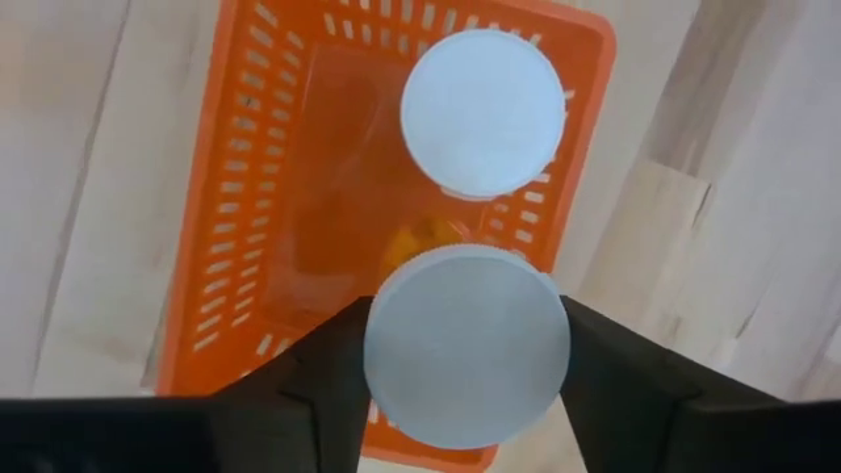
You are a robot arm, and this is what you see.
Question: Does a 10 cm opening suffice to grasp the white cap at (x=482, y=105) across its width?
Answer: Yep.

